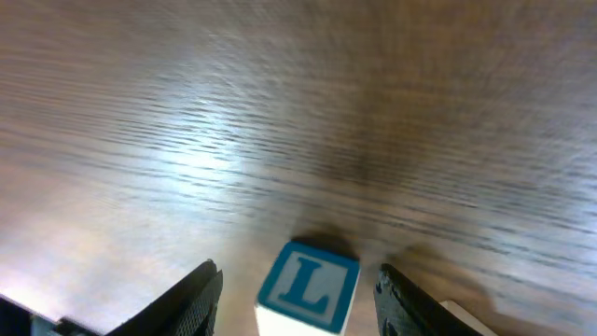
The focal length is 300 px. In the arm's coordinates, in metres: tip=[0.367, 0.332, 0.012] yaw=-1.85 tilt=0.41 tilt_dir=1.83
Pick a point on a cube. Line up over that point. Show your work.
Cube: at (303, 303)
Where the gripper would land: (316, 230)
Error right in the picture ≈ 0.004 m
Error up in the picture ≈ -0.007 m
Picture right, in the arm's axes = (cos(yaw), sin(yaw)) = (cos(-1.85), sin(-1.85)) = (-0.276, -0.961)
Picture up, in the arm's axes = (-sin(yaw), cos(yaw)) = (0.961, -0.276)
Move = error right * picture right + error up * picture up = 0.004 * (-0.276, -0.961) + (-0.007) * (0.961, -0.276) = (-0.008, -0.002) m
Goal = tip + move = (0.367, 0.332) + (-0.008, -0.002) = (0.359, 0.330) m
Length of the move = sqrt((-0.008)^2 + (-0.002)^2) = 0.008 m
Lined up already (within 0.02 m)? 0.008 < 0.02, so yes
